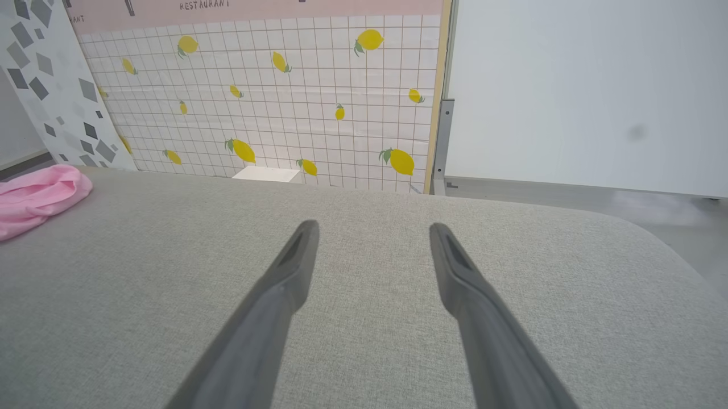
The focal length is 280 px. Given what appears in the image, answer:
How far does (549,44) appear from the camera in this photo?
79.0 cm

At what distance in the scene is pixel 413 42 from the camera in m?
0.745

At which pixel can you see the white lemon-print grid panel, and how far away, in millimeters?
[284, 103], 907 millimeters

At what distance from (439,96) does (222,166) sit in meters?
0.845

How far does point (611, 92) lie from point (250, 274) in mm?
1077

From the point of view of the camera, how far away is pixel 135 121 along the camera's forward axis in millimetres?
1073

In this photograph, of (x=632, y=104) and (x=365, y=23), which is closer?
(x=365, y=23)

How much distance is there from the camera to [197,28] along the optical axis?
83.9 centimetres

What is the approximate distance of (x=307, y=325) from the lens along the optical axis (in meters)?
0.244

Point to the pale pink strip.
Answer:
(318,7)

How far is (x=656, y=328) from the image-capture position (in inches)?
9.31

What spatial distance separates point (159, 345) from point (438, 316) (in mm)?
240

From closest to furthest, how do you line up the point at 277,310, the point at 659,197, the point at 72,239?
the point at 277,310 → the point at 72,239 → the point at 659,197

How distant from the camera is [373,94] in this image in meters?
0.835

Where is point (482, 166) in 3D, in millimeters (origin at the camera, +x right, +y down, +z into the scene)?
(425, -133, 1026)

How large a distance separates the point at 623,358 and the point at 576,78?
88.8 cm

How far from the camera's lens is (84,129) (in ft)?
3.784

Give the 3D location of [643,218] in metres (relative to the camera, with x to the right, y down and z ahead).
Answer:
(0.999, 0.056, 0.989)

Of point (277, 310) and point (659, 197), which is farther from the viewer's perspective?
point (659, 197)
